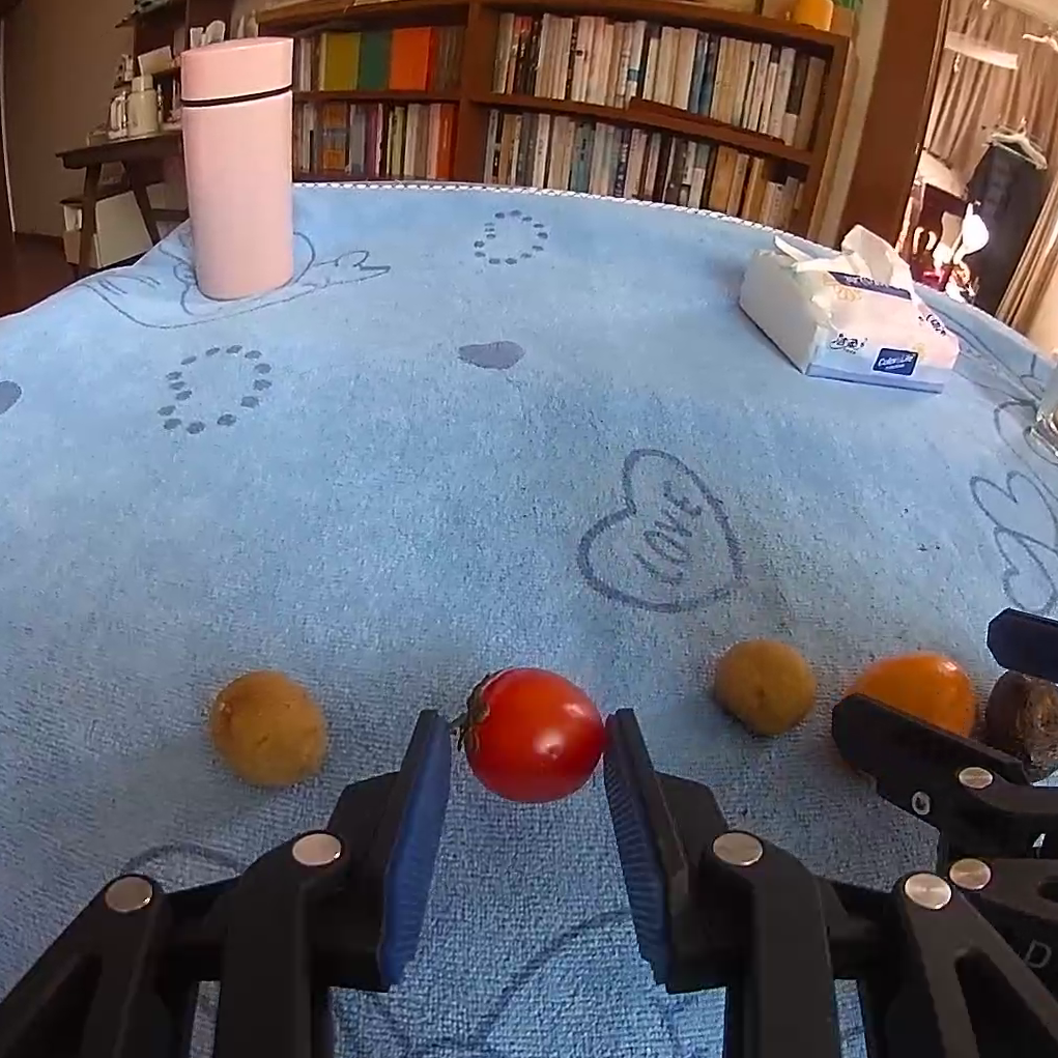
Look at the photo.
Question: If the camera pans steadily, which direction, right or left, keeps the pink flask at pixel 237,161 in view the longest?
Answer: Left.

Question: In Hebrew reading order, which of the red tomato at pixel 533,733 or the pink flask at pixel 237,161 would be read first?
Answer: The red tomato.

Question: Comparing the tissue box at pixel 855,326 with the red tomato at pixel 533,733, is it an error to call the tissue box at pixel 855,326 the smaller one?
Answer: Yes.

